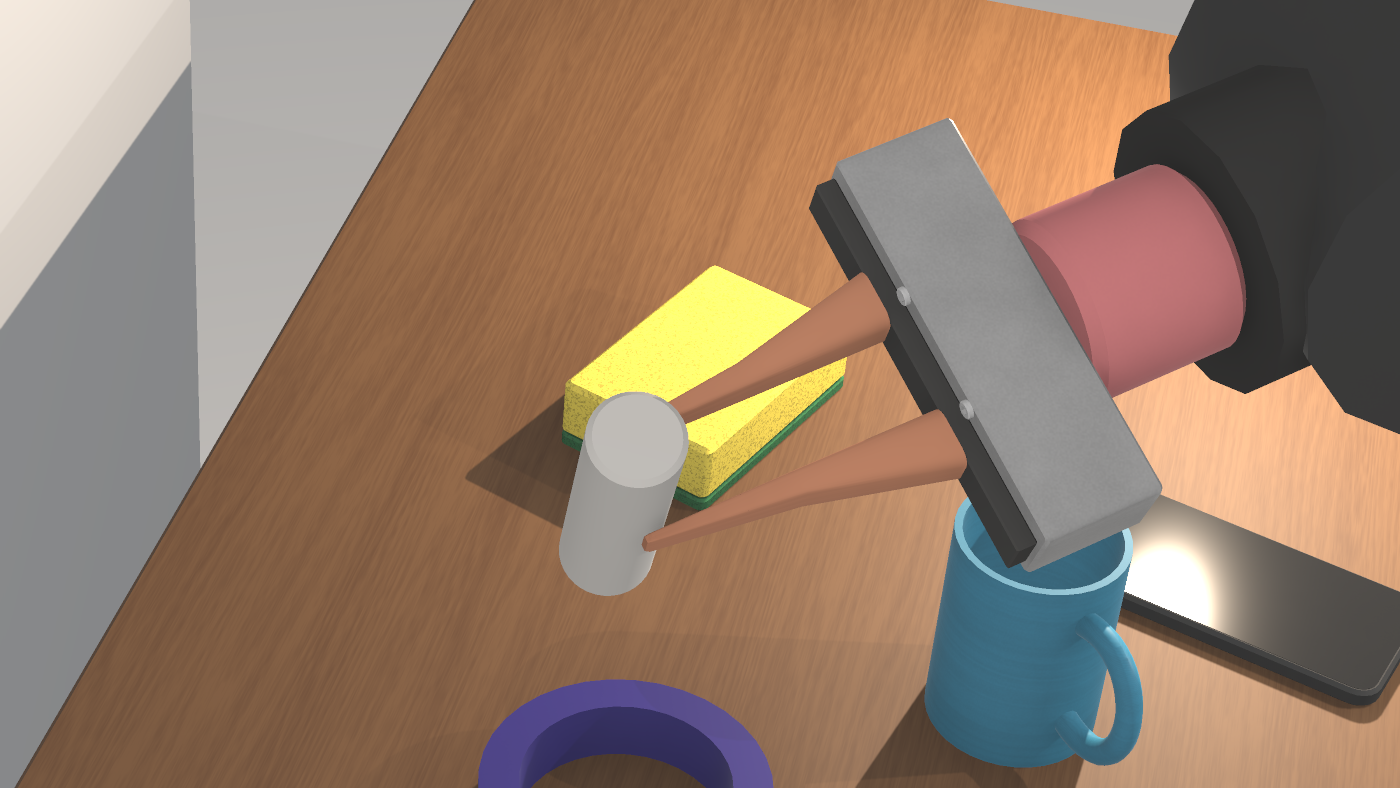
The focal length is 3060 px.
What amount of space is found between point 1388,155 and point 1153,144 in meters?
0.069

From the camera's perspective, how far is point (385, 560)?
47.26 inches

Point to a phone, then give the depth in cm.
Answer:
(1264, 602), 121.1 cm

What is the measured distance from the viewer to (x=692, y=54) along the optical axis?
151.8 cm

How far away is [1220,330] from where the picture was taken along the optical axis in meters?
0.785

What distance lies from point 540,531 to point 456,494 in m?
0.040

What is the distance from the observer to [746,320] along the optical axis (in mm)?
1291

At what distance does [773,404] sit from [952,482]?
8.2 centimetres

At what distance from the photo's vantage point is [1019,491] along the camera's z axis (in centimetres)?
75.8

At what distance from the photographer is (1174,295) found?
0.773 metres

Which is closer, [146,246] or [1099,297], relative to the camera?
[1099,297]

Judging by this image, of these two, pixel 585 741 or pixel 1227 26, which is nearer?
pixel 1227 26

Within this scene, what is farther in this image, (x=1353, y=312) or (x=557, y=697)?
(x=557, y=697)

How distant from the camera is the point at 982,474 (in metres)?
0.764

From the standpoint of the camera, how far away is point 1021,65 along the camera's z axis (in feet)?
5.037

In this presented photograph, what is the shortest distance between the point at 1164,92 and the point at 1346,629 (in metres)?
0.405

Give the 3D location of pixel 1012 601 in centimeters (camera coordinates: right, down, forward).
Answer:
(11.1, 7.4, 109.1)

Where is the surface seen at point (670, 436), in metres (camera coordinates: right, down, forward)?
(-0.007, 0.010, 0.721)
